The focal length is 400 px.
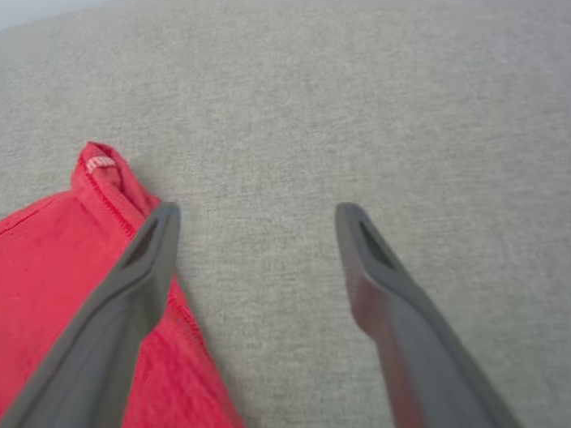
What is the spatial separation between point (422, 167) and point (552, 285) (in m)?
0.073

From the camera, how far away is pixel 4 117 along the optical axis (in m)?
0.284

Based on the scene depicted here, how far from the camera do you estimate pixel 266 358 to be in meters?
0.168

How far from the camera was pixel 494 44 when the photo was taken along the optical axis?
0.789 ft

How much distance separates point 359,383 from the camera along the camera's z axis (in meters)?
0.160

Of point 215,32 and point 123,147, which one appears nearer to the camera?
point 123,147

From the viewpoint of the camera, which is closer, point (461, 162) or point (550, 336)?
point (550, 336)

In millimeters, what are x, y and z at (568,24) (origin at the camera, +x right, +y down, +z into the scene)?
(171, -115, 243)

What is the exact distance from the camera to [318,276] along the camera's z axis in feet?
0.593

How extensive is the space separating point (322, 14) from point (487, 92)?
0.132 meters

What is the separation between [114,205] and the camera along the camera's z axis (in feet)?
0.644

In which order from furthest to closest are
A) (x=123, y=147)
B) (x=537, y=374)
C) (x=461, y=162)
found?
1. (x=123, y=147)
2. (x=461, y=162)
3. (x=537, y=374)

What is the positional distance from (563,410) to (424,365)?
11.7 centimetres

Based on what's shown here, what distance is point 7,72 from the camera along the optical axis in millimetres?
328

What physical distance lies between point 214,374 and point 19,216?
0.503 feet

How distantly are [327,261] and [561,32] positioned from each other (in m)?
0.204

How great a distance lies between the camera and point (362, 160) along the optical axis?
0.679 feet

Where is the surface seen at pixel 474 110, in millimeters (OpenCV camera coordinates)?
(100, -55, 215)

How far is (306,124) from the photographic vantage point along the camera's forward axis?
22.6 cm

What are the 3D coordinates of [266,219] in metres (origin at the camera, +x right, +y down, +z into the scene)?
(-0.010, 0.003, 0.198)

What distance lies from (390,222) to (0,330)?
196mm

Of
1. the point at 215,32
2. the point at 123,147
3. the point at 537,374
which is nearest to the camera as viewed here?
the point at 537,374
